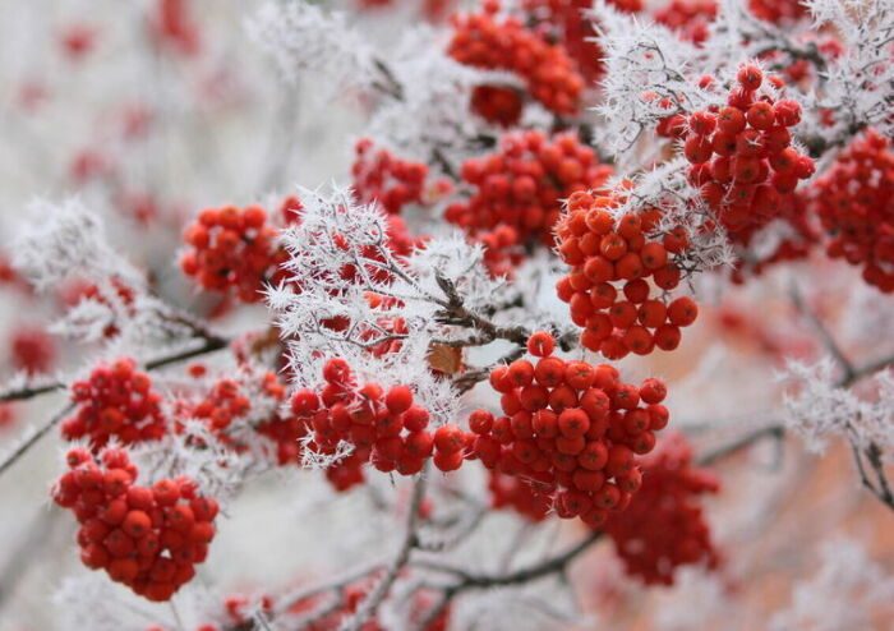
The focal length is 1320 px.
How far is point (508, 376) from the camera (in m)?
0.397
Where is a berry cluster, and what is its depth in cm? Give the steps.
Pixel: (568, 431)
Endpoints: (492, 385), (635, 459)
Size in the image = √((635 - 492)² + (459 - 385)²) = 161 px
Physical size ≈ 4.9 cm
Depth = focal length × physical size / size in the image = 1320 × 4.9 / 161 = 40.2 cm
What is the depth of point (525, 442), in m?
0.398
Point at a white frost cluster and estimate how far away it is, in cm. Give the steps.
Pixel: (350, 293)
Endpoints: (286, 231), (457, 402)
Size in the image = √((457 - 286)² + (402 - 231)²) = 242 px
Physical size ≈ 7.4 cm
Depth = focal length × physical size / size in the image = 1320 × 7.4 / 242 = 40.4 cm
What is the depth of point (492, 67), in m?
0.571
